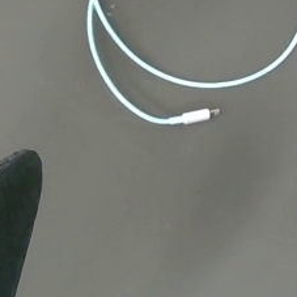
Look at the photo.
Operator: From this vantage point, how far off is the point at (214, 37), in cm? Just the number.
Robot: 30.6
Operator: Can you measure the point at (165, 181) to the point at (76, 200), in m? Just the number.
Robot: 0.053
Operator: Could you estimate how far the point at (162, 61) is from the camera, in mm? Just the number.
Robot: 308
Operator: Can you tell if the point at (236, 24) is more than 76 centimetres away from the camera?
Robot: No
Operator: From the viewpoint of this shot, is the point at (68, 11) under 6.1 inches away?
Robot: No
